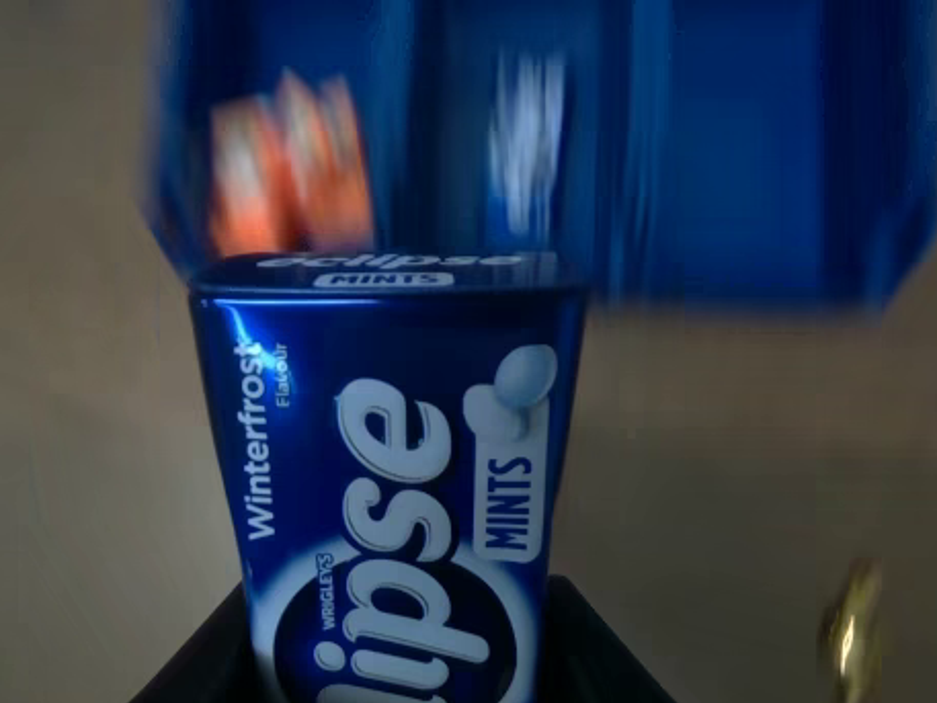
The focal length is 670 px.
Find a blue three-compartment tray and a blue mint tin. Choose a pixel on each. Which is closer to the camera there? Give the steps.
Blue three-compartment tray: pixel (753, 185), depth ≈ 32.1 cm
Blue mint tin: pixel (388, 359), depth ≈ 6.1 cm
Depths: 6.1 < 32.1
Closer: blue mint tin
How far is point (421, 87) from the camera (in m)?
0.292
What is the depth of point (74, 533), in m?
0.340
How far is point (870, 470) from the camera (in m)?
0.298
